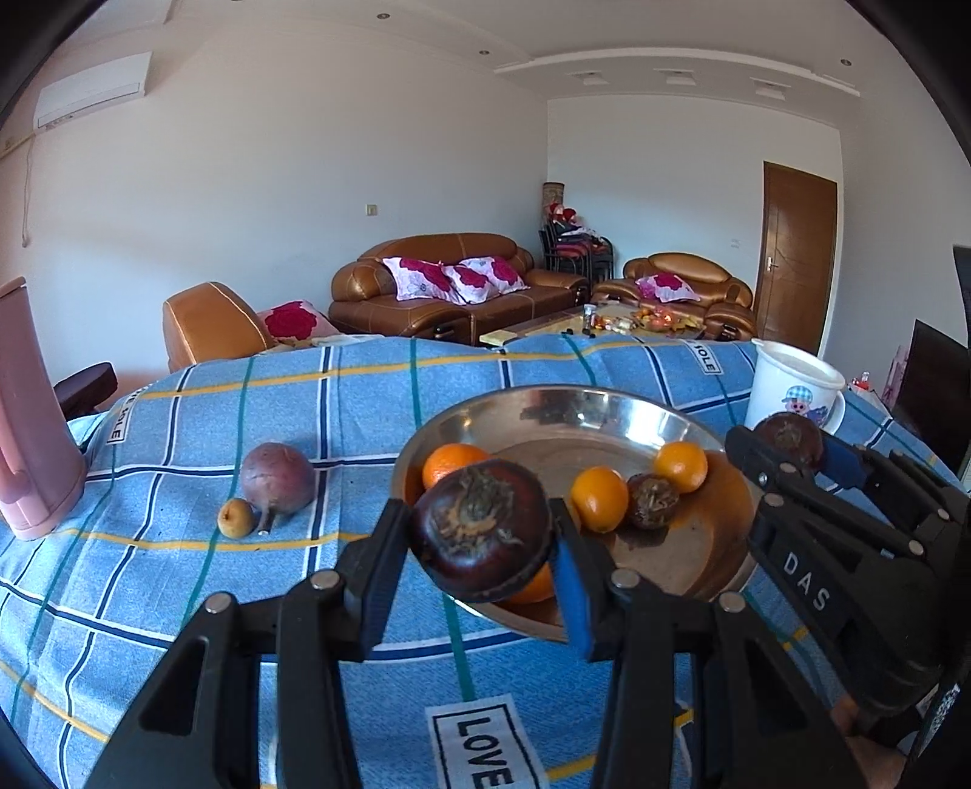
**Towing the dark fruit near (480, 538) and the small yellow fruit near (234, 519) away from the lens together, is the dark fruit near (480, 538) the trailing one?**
yes

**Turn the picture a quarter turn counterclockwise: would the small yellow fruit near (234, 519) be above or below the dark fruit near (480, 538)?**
below

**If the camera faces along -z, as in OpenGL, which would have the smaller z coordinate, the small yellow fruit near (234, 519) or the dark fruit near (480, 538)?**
the small yellow fruit

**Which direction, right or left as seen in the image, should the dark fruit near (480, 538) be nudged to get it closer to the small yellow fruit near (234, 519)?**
left

